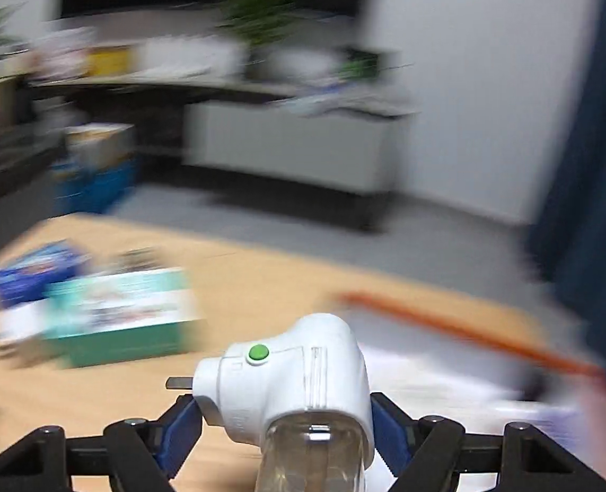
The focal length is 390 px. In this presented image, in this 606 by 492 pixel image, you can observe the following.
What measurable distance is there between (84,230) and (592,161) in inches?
59.21

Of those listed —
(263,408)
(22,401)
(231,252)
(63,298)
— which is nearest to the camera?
(263,408)

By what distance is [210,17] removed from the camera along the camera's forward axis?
4.572ft

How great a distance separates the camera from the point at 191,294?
33.2cm

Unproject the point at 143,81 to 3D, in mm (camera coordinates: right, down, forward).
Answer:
(-541, -598, 1228)

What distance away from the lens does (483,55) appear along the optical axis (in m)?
1.341

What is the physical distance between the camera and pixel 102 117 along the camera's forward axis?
1.293 m

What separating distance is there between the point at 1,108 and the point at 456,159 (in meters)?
1.591

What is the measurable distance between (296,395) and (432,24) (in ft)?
5.308

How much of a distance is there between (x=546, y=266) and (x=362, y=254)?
2.507 ft

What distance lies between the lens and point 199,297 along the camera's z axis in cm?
33.0

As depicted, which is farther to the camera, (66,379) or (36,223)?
(36,223)

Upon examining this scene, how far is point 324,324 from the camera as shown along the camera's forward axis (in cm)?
14.2

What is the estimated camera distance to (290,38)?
1.443 meters

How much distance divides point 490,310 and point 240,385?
1.132ft

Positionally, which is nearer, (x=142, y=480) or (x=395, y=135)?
(x=142, y=480)

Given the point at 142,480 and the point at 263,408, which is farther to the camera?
the point at 263,408

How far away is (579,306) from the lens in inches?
45.86

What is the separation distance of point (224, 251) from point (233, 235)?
0.836 metres

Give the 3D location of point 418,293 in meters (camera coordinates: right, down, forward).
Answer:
(0.117, 0.046, 0.387)

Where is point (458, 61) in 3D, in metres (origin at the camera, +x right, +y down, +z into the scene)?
(0.622, -0.762, 1.377)

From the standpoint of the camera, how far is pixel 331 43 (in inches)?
56.51

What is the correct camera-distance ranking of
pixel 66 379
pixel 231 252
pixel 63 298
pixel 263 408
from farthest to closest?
1. pixel 231 252
2. pixel 63 298
3. pixel 66 379
4. pixel 263 408
